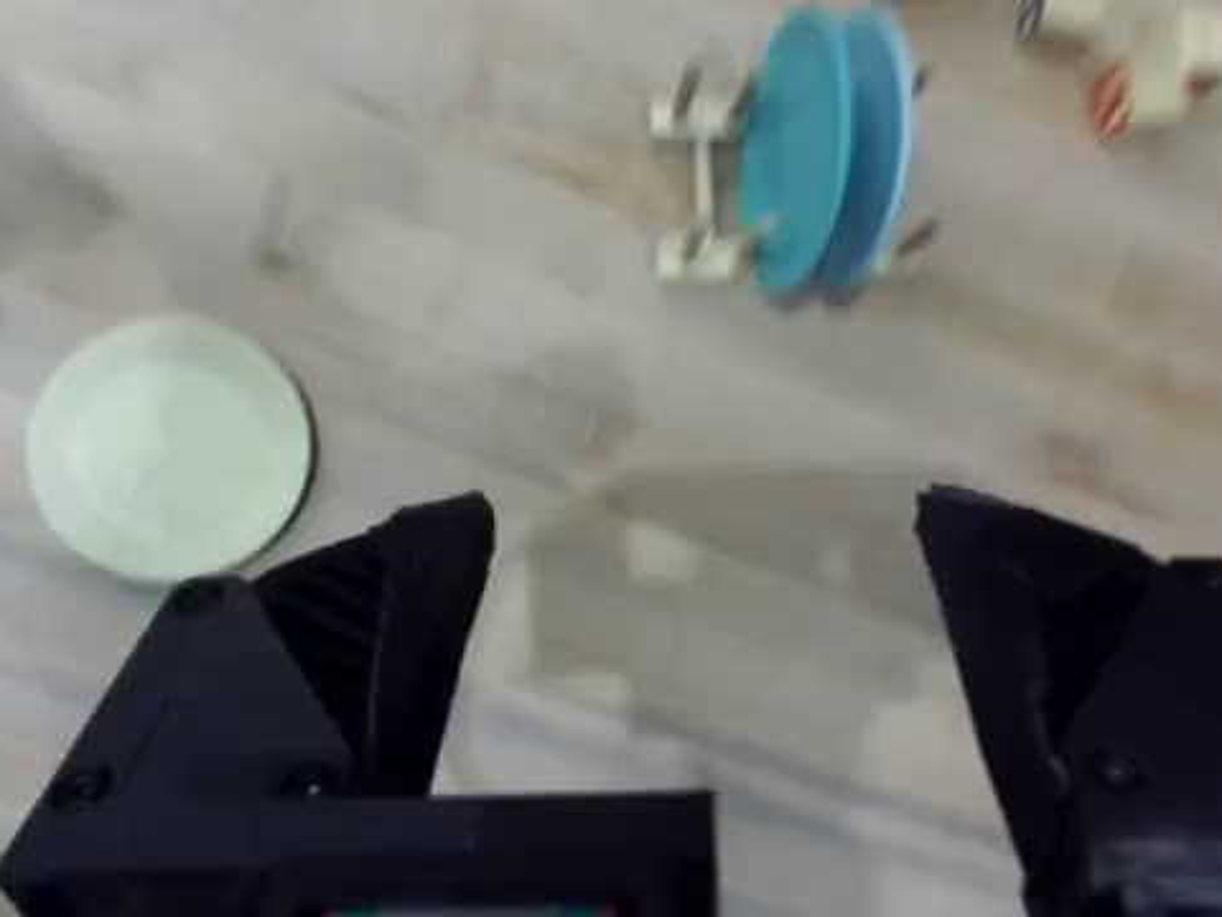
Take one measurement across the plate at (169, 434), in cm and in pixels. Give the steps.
True size ≈ 12.1 cm
Opposite edges: (29, 450), (314, 450)
Size in pixels = 314 - 29 = 285 px
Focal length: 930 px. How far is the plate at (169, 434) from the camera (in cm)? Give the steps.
Depth = focal length * true size / size in pixels = 930 * 12.1 / 285 = 39.5 cm
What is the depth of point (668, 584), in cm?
43.2
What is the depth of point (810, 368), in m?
0.447
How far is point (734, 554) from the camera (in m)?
0.437
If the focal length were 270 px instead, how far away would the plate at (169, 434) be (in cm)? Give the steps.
Depth = focal length * true size / size in pixels = 270 * 12.1 / 285 = 11.5 cm
